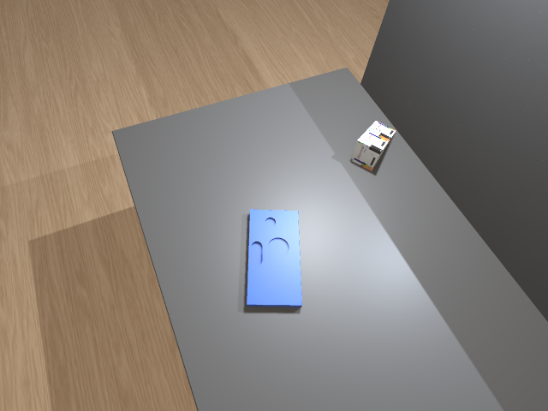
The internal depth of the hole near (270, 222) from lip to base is 0.5 centimetres.
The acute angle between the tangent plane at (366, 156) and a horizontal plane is 90°.
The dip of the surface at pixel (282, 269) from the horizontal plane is 0°.
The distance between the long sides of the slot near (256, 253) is 2.2 centimetres.
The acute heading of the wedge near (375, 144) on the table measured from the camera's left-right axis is 58°.
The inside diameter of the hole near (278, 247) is 4.2 centimetres.
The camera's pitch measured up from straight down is 30°.
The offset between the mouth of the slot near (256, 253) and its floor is 0.6 centimetres.
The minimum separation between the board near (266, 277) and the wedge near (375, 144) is 19.9 centimetres.
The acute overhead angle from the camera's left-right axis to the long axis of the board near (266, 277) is 90°.
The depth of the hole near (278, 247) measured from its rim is 0.4 centimetres.
